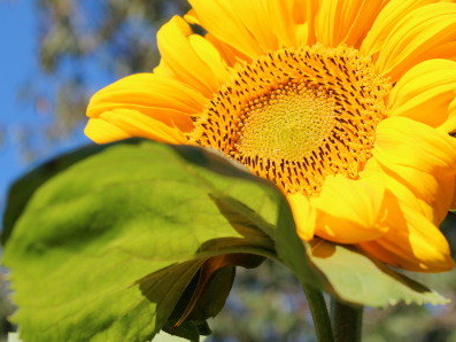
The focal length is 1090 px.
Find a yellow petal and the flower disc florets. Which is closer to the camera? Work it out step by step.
Yellow petal: at (443, 93), depth ≈ 41.2 cm
Flower disc florets: at (298, 116), depth ≈ 48.9 cm
Compare the depths: 41.2 < 48.9
Closer: yellow petal
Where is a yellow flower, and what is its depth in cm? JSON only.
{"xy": [333, 85], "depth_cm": 48.7}
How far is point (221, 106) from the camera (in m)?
0.482
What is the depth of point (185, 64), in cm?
49.0
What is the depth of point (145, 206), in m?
0.360
